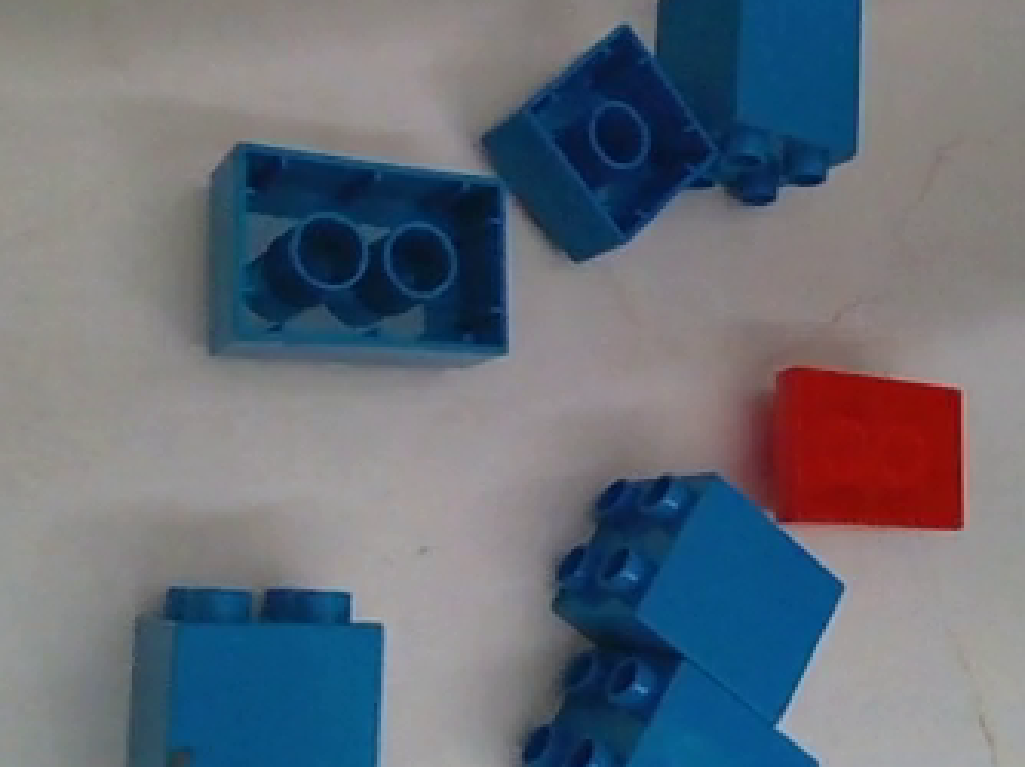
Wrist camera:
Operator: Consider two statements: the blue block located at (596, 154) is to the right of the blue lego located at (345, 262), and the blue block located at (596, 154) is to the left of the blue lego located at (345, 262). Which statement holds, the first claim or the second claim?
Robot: The first claim.
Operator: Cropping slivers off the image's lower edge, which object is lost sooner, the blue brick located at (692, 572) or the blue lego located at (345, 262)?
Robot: The blue brick.
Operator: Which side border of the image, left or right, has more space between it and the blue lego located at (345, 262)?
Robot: Right.
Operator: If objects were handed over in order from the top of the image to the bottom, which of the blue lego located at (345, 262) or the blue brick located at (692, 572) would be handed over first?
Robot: The blue lego.
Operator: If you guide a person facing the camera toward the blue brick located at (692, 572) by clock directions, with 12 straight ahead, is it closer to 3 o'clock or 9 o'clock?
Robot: 9 o'clock.
